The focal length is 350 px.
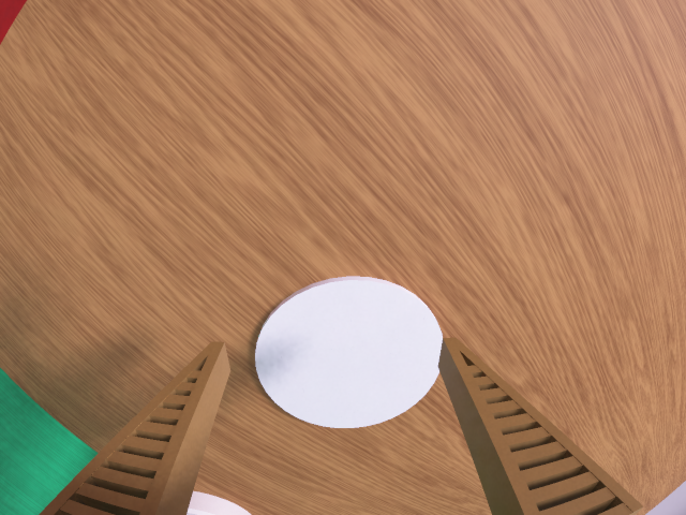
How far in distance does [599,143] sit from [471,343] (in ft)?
0.412

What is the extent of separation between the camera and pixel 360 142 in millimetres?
136

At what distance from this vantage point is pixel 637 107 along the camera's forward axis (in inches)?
5.16

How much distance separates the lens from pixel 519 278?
163 millimetres

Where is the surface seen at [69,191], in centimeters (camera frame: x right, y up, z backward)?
(-13.3, 3.2, -13.3)

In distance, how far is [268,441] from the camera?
0.646ft

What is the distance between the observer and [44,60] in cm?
10.8

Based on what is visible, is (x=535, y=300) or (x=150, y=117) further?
(x=535, y=300)

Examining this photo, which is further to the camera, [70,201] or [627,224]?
[627,224]

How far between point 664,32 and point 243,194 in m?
0.251

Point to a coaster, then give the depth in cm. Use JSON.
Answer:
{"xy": [348, 352], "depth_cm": 16.8}

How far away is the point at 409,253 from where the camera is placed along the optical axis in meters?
0.155

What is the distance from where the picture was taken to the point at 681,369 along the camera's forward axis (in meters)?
0.216

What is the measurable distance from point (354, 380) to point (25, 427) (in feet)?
1.751

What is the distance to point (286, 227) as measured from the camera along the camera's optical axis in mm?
148

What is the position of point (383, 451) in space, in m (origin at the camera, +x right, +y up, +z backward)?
(0.026, -0.126, -0.206)

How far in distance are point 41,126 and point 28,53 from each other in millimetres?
41
